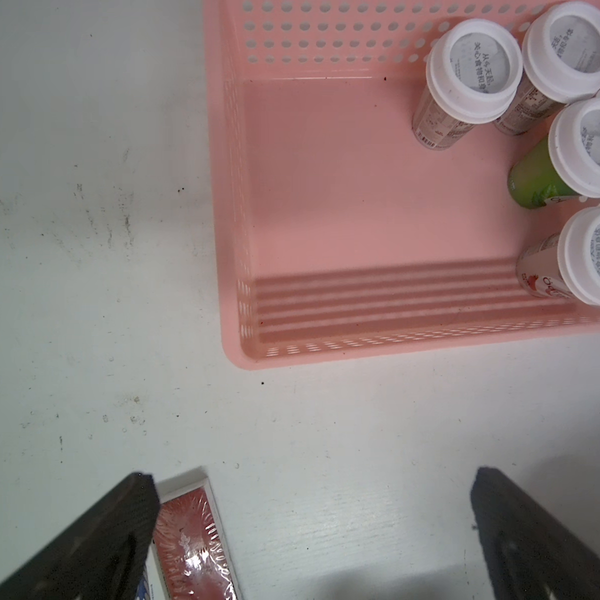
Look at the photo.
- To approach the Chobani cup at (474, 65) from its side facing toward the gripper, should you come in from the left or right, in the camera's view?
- left
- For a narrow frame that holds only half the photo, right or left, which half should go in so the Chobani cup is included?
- right
